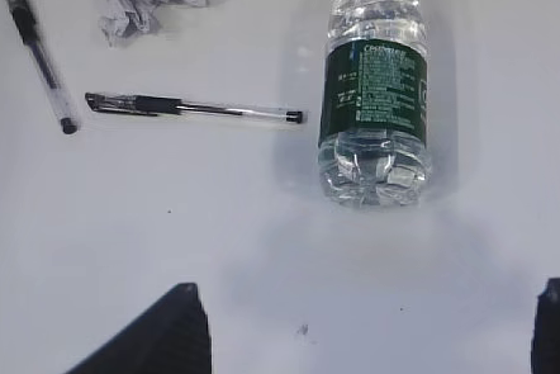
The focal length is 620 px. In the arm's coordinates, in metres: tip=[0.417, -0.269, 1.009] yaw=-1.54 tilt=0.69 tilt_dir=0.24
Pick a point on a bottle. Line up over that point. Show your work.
Bottle: pixel (374, 157)
Spot straight below the gripper: (429, 314)
Offset right in the picture ≈ -0.023 m
Offset up in the picture ≈ 0.080 m
Picture right, in the arm's axes = (cos(yaw), sin(yaw)) = (cos(-1.54), sin(-1.54)) = (0.031, -1.000)
Picture up, in the arm's axes = (-sin(yaw), cos(yaw)) = (1.000, 0.031)
Move = offset right * picture right + offset up * picture up = -0.023 * (0.031, -1.000) + 0.080 * (1.000, 0.031) = (0.079, 0.025) m
Goal = tip + move = (0.417, -0.269) + (0.079, 0.025) = (0.496, -0.244) m
Distance to move = sqrt(0.079^2 + 0.025^2) = 0.083 m
Lined up before moving (within 0.02 m)? 0.083 >= 0.02, so no
